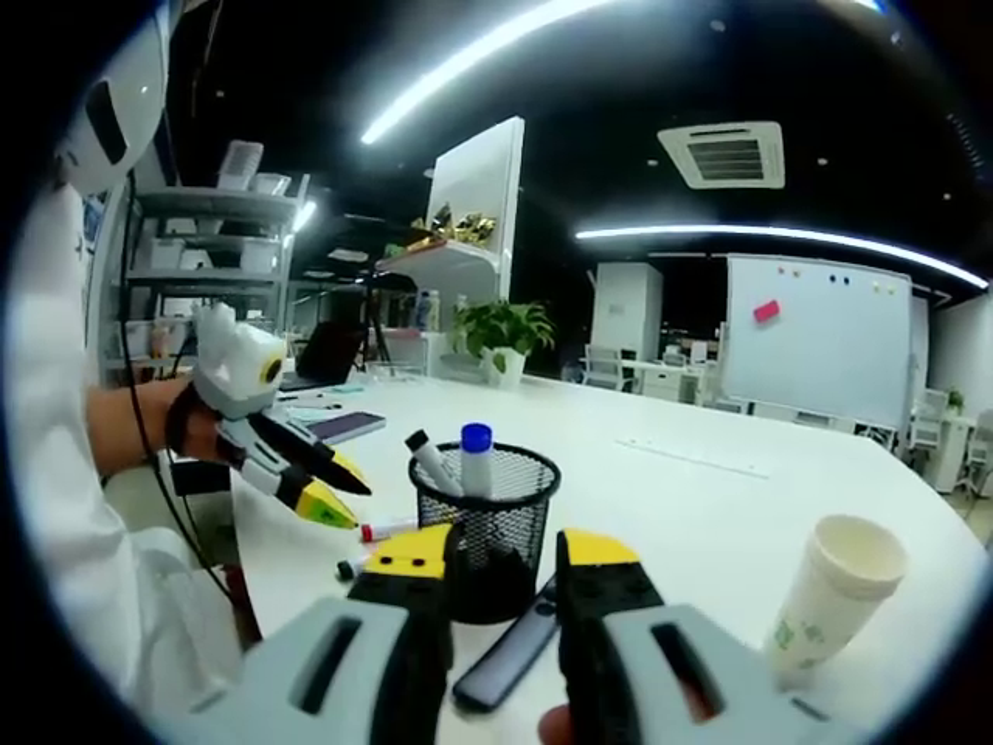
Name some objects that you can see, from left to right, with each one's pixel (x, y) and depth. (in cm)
- black laptop: [328, 357]; 96.1 cm
- marker pen: [346, 570]; 17.6 cm
- dark smartphone: [348, 426]; 48.9 cm
- marker pen: [370, 533]; 22.8 cm
- marker pen: [419, 444]; 17.8 cm
- marker pen: [475, 438]; 13.9 cm
- black mesh pen holder: [494, 567]; 15.5 cm
- green potted plant: [500, 334]; 106.6 cm
- white office chair: [602, 368]; 351.6 cm
- red whiteboard eraser: [768, 311]; 97.3 cm

